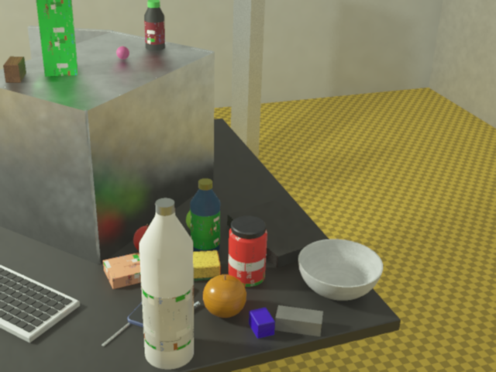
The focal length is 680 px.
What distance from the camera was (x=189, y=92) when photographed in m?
1.599

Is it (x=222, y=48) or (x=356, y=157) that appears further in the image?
(x=222, y=48)

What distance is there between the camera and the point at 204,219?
4.789 feet

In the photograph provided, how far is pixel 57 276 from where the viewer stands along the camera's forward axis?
4.654 feet

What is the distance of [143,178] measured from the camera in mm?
1523

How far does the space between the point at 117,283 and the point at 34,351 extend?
0.226 m

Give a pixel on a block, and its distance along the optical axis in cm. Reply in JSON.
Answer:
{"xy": [261, 322], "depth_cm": 125.5}

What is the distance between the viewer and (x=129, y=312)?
1321 millimetres

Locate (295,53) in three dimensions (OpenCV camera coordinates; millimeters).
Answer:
(320, -892, 4542)

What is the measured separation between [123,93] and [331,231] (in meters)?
1.961

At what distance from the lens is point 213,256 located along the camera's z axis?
4.724ft

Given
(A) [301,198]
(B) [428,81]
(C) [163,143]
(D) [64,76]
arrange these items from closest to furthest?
(D) [64,76] < (C) [163,143] < (A) [301,198] < (B) [428,81]

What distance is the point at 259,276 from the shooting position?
139.6 centimetres

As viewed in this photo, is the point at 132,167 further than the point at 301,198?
No

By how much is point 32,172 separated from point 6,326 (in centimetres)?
34.7

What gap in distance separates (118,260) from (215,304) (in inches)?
10.63

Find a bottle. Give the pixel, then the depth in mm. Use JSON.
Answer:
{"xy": [154, 26], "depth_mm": 1622}

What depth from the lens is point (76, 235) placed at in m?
1.458

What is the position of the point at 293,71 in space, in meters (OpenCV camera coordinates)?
(0.308, -0.777, 4.600)
